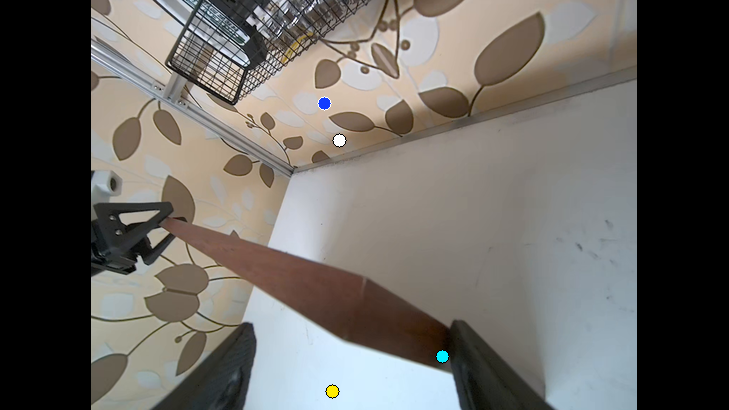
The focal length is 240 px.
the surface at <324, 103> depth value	555 mm
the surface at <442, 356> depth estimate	99 mm
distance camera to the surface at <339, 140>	677 mm
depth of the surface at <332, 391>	433 mm
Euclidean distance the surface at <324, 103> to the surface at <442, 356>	550 mm
